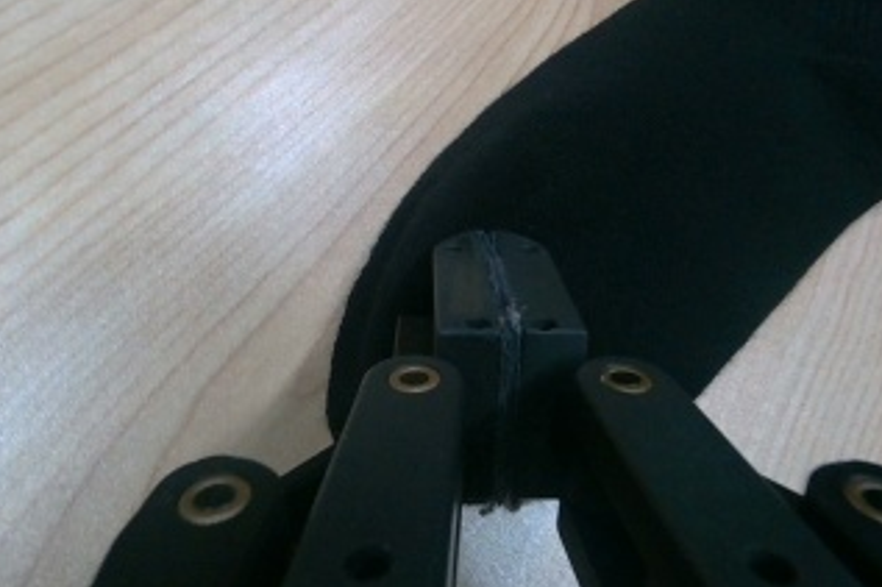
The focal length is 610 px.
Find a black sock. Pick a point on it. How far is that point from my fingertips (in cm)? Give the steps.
Where the fingertips would meet: pixel (480, 304), depth ~ 11.4 cm
Black sock: pixel (685, 154), depth ~ 13.2 cm
Ahead = object depth - fingertip depth = 13.2 - 11.4 = 1.8 cm
Right of the fingertips ~ 4.7 cm
Down from the fingertips ~ -3.2 cm
Straight-line distance = sqrt(ahead**2 + right**2 + down**2) = sqrt(1.8**2 + 4.7**2 + (-3.2)**2) = 6.0 cm
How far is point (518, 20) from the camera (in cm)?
15.1
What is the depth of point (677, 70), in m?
0.148
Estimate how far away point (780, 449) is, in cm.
11.6
